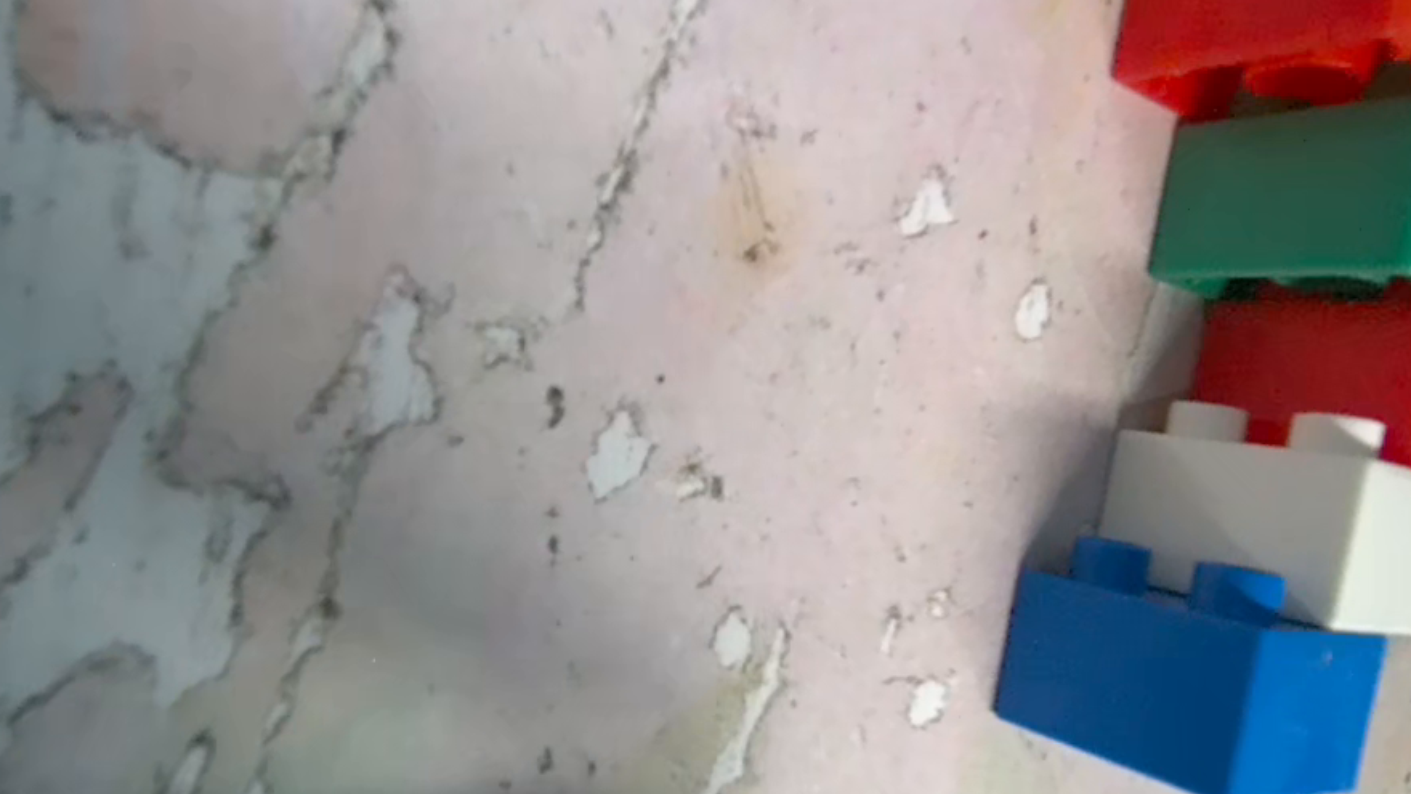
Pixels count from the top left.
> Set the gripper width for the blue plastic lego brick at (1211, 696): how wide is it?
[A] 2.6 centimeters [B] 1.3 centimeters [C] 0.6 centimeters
[A] 2.6 centimeters
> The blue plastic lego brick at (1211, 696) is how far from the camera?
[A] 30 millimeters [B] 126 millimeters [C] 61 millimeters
[B] 126 millimeters
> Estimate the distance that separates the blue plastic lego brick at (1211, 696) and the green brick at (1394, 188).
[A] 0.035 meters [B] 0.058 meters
[B] 0.058 meters
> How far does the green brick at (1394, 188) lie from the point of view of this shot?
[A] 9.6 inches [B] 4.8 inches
[B] 4.8 inches
